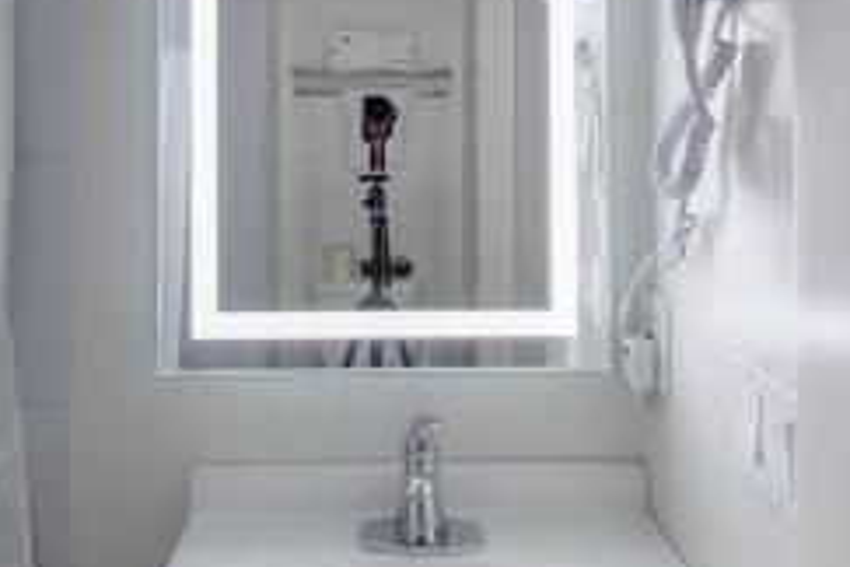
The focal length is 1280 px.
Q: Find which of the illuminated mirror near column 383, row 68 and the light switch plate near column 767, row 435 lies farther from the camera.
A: the illuminated mirror
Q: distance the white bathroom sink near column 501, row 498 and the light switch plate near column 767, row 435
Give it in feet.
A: approx. 1.7 ft
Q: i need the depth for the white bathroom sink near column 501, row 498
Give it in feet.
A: approx. 5.4 ft
